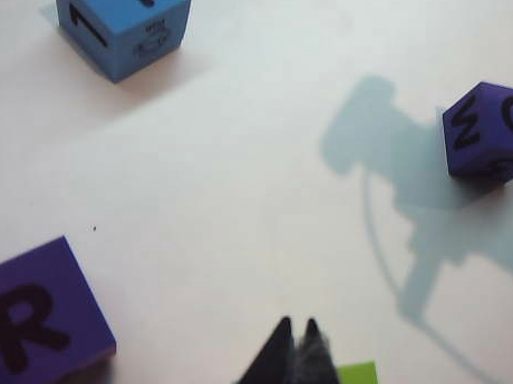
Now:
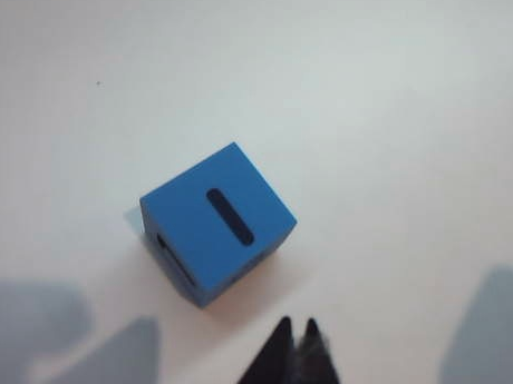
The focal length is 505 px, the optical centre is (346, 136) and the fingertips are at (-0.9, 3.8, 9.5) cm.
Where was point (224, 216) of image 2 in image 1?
out of view
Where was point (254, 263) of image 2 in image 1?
[157, 28]
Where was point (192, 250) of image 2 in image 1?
[100, 6]
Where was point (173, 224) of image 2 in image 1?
out of view
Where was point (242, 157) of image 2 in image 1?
out of view
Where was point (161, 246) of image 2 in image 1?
[74, 22]
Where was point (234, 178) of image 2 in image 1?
out of view
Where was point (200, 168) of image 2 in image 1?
out of view
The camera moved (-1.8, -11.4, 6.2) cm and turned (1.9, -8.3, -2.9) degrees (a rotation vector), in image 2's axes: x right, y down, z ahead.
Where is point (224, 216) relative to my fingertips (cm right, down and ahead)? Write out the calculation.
In image 1: out of view, so can't triangulate
Depth ≈ 23.0 cm
Right of the camera = (x − centre x) × depth / focal length = (224 − 346) × 23.0 / 505 = -5.6 cm
Down from the camera = (y − centre y) × depth / focal length = (216 − 136) × 23.0 / 505 = 3.6 cm
From the fingertips = (right, down, depth) − fingertips = (-5.6, 3.6, 23.0) − (-0.9, 3.8, 9.5) = (-4.7, -0.2, 13.5) cm
Between the fingers? no
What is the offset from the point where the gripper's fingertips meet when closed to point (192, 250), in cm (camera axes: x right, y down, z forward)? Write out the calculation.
In image 1: (100, 6)
Lens distortion: small
Without the rotation = (100, 6) rotated by (-1.9, 8.3, 2.9) degrees = (193, 21)
Shift in y = 21 − 250 = -229 px
Pixels from centre = 21 − 136 = -115 px
Depth = (focal length × move down − pixels from centre × move ahead) / shift = (505 × (-11.4) − (-115) × 6.2) / (-229) = (-5757 − (-713)) / (-229) = -5044 / (-229) = 22.0 cm
Right of the camera = (x − centre x) × depth / focal length = (192 − 346) × 22.0 / 505 = -6.7 cm
Down from the camera = (y − centre y) × depth / focal length = (250 − 136) × 22.0 / 505 = 5.0 cm
From the fingertips = (right, down, depth) − fingertips = (-6.7, 5.0, 22.0) − (-0.9, 3.8, 9.5) = (-5.8, 1.2, 12.5) cm
Between the fingers? no
